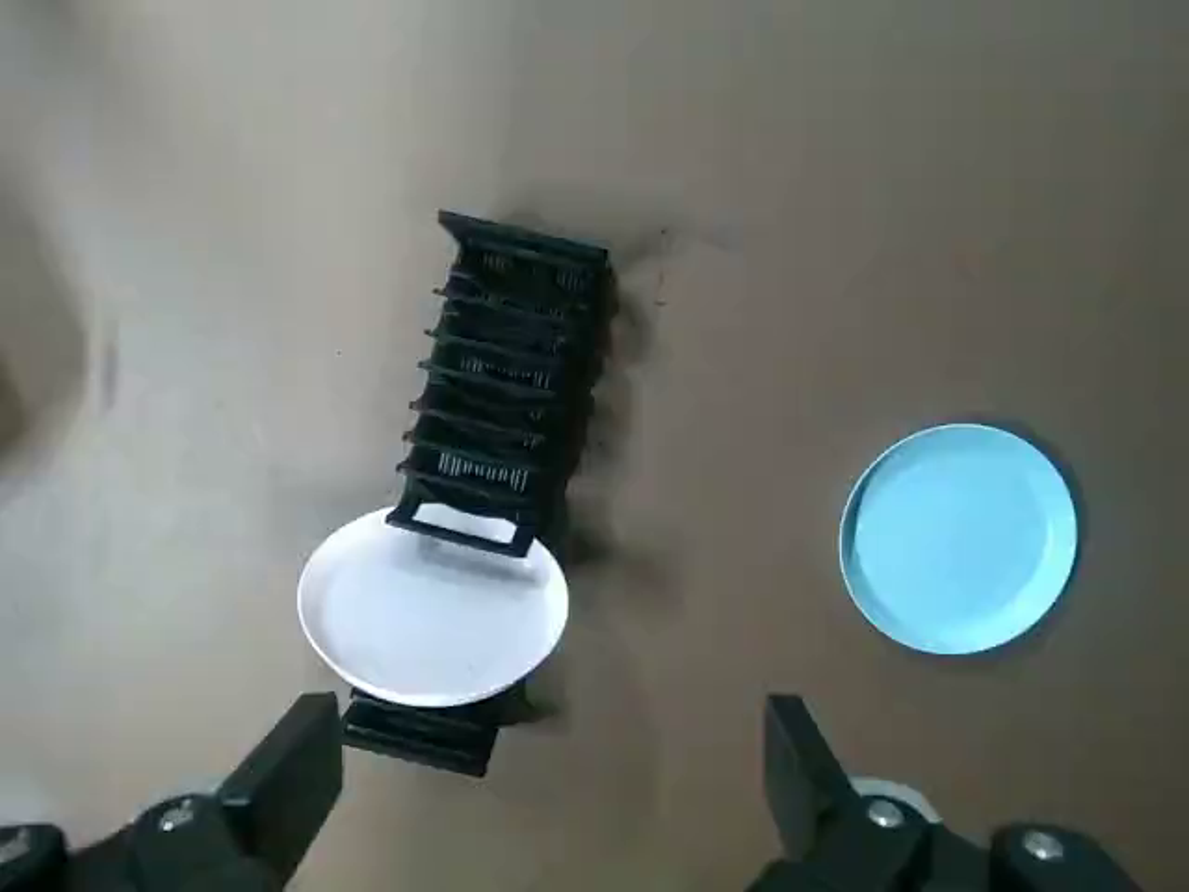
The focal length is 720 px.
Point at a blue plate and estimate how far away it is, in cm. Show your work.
Location: (959, 521)
Endpoints: (840, 538), (1076, 538)
Span in pixels = 1076 − 840 = 236 px
Physical span ≈ 18.3 cm
Distance from the camera = focal length × physical span / span in pixels = 720 × 18.3 / 236 = 55.8 cm
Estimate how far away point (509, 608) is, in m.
0.522
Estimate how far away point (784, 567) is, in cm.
58.3
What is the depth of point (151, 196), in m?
0.569
